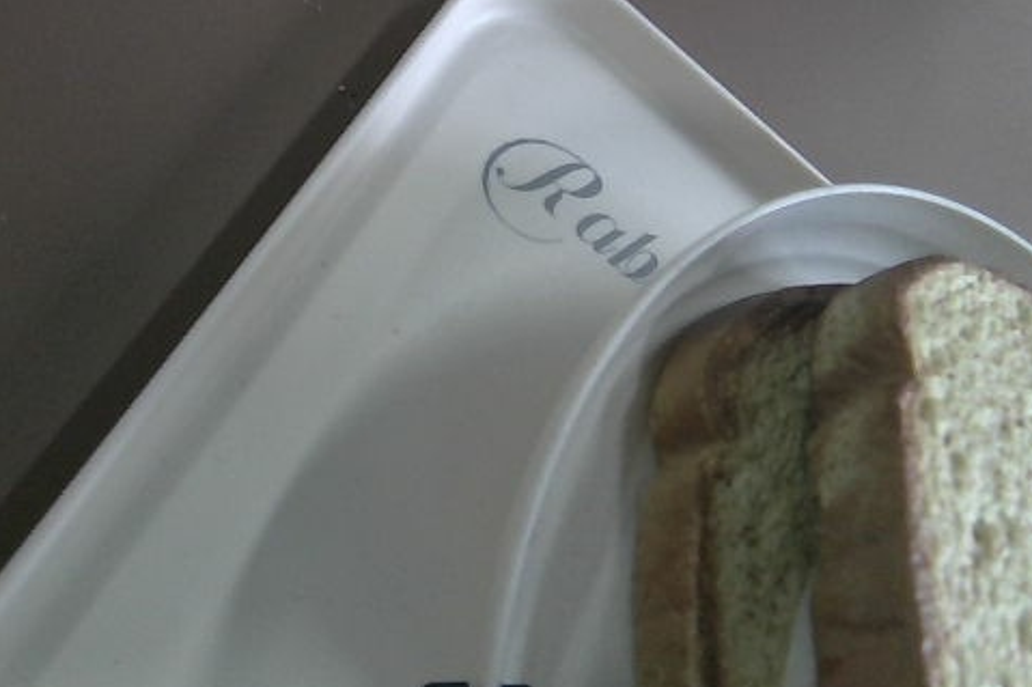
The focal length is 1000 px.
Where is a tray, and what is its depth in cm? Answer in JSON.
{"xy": [274, 545], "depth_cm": 17.9}
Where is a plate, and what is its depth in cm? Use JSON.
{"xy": [563, 638], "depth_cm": 18.1}
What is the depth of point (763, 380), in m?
0.17
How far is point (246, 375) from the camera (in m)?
0.19
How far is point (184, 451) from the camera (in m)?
0.18
